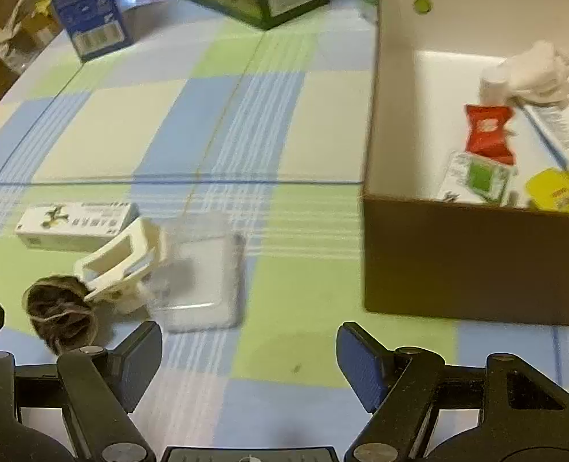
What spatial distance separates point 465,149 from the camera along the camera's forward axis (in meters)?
0.354

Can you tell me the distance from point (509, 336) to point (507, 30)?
1.154 feet

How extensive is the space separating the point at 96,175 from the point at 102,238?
0.386 ft

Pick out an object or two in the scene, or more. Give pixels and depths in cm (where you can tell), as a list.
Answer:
- clear case [204,278]
- brown open box [508,267]: 21.2 cm

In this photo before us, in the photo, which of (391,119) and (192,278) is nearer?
(192,278)

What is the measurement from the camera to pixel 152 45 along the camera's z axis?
58.2 cm

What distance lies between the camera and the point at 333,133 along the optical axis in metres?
0.404

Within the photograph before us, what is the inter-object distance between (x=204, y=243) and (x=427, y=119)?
0.794ft

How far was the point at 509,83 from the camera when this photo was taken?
0.371 metres

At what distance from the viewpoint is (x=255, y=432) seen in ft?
0.810

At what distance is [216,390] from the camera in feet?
0.879

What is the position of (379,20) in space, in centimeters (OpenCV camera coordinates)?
(7.6, -16.1, 29.9)

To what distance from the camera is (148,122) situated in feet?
1.515

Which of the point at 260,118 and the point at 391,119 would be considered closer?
the point at 391,119

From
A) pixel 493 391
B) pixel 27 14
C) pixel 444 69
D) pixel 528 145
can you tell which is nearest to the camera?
pixel 493 391

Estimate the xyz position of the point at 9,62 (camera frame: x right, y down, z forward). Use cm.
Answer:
(-80.7, -50.5, 101.3)

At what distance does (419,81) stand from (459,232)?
291 millimetres

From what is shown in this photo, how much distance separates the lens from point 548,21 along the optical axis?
38.0 cm
